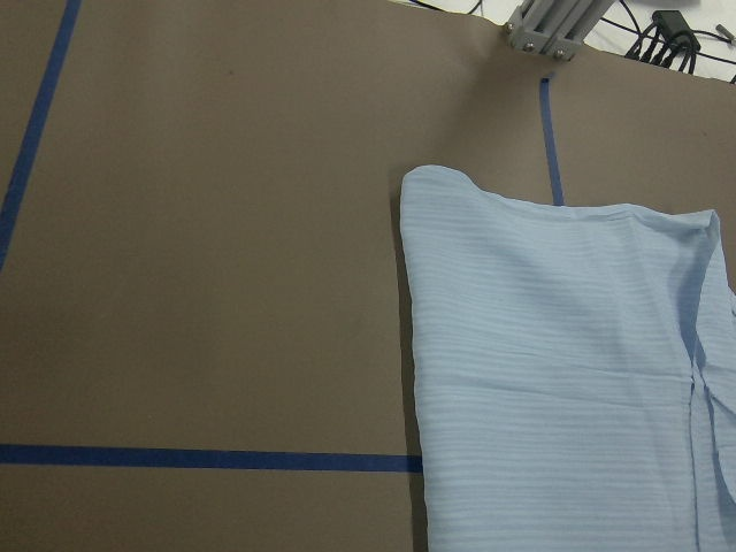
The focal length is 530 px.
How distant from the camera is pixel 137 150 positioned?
0.37 meters

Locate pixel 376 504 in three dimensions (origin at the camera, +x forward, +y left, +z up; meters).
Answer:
(0.318, -0.005, -0.134)

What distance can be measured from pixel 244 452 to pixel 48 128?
0.25 meters

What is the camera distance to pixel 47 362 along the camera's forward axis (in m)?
0.30

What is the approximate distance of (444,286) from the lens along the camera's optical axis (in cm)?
38.0

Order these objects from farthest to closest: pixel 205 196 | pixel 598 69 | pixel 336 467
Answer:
pixel 598 69
pixel 205 196
pixel 336 467

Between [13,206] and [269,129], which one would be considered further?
[269,129]

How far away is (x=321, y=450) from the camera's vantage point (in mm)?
322

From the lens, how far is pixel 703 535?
0.36 m

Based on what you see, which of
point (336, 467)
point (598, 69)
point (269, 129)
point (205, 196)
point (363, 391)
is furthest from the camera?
point (598, 69)

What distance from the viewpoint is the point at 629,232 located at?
1.487ft

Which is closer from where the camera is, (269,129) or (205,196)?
(205,196)

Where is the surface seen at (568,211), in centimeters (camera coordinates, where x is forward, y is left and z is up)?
(44.6, -16.7, 5.7)

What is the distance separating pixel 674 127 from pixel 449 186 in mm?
270

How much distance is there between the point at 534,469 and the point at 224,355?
21.0cm

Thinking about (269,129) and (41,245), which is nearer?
(41,245)

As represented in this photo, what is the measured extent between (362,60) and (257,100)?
0.10m

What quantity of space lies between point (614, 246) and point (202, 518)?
0.37 metres

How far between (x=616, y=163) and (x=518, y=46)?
142mm

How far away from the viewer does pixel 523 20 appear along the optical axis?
47.9 centimetres

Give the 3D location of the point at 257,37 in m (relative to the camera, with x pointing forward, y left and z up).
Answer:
(0.432, 0.090, 0.195)

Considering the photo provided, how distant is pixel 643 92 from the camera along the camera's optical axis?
0.53m

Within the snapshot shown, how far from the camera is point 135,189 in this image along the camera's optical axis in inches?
14.00
